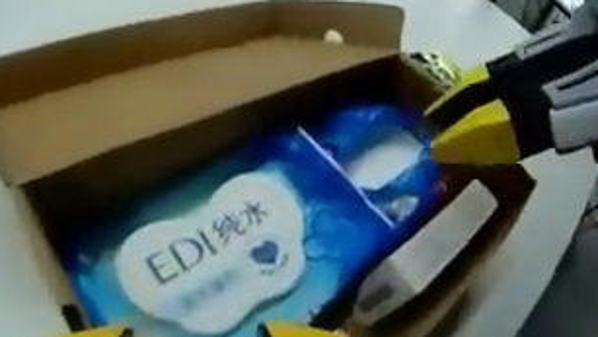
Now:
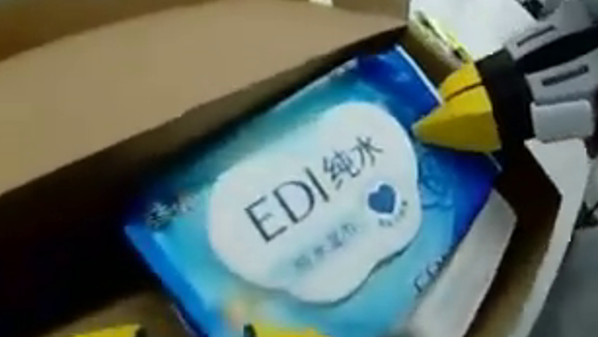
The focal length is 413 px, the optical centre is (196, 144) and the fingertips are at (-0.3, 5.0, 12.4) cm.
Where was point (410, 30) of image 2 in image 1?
[402, 61]
